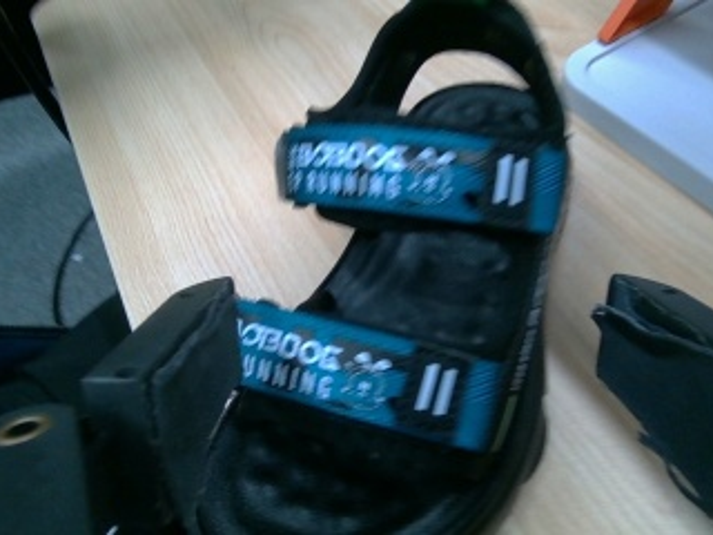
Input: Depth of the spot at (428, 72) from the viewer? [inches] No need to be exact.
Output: 10 in
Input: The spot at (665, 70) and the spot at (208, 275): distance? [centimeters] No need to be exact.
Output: 22 cm
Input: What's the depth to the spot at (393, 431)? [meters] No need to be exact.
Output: 0.12 m
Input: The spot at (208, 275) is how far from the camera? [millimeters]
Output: 201 mm
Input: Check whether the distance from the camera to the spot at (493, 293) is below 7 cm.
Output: no
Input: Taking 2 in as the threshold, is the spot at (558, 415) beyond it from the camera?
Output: yes
